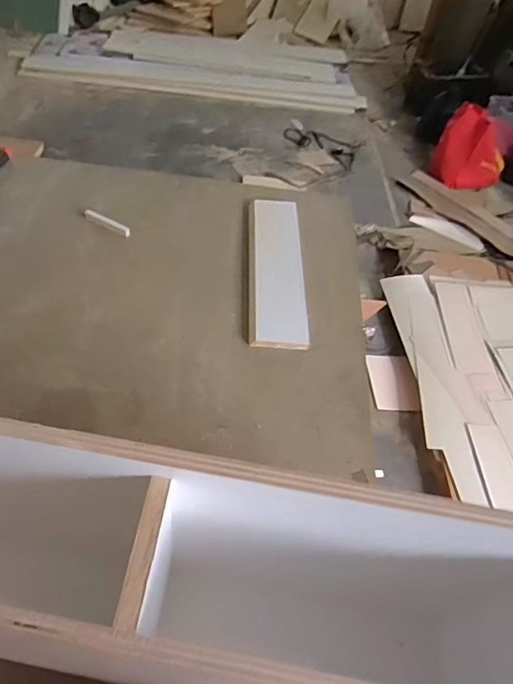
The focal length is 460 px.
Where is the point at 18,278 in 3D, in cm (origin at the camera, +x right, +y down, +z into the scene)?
(-52.4, -13.9, 98.2)

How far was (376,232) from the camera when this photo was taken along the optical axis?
2637mm

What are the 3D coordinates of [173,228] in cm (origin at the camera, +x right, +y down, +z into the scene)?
(-20.7, -26.8, 115.3)

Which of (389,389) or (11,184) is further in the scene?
(389,389)

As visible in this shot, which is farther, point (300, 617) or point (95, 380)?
point (95, 380)

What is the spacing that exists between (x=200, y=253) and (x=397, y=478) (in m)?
1.050

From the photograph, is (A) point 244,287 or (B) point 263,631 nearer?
(B) point 263,631

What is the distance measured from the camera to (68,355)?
2.824 feet

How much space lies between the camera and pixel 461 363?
1.982 meters

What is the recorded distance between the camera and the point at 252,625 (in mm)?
640

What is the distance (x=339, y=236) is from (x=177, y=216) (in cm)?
39.5

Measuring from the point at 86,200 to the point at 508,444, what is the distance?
1.582 metres

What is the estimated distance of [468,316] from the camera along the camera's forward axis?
2.167 m

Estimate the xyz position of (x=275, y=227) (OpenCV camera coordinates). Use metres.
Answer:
(0.037, -0.266, 1.168)

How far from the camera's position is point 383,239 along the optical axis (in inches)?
101.43

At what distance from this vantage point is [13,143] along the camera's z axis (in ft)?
4.242

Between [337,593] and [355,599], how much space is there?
0.081 ft

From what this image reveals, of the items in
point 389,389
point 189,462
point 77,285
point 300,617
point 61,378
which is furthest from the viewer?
point 389,389

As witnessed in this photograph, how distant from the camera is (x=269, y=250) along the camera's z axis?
1.110 meters

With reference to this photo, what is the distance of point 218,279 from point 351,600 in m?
0.695

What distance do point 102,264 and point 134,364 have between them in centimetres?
29.3

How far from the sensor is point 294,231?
45.59 inches

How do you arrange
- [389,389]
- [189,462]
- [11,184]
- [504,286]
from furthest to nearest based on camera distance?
1. [504,286]
2. [389,389]
3. [11,184]
4. [189,462]
